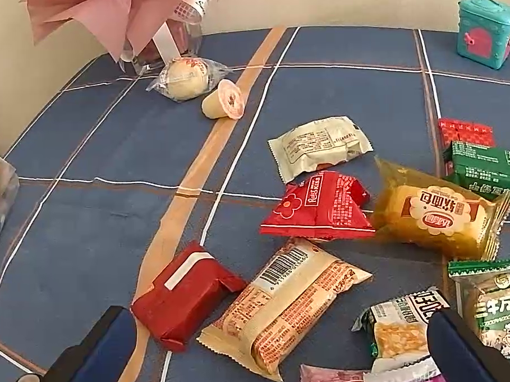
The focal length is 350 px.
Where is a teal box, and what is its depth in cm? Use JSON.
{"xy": [488, 21], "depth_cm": 34.3}
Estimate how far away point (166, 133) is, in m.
0.38
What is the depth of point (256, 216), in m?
0.29
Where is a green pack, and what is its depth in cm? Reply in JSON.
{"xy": [488, 171], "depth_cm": 23.3}
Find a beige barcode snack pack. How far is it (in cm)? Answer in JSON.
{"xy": [301, 280], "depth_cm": 21.0}
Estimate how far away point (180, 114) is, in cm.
40.0
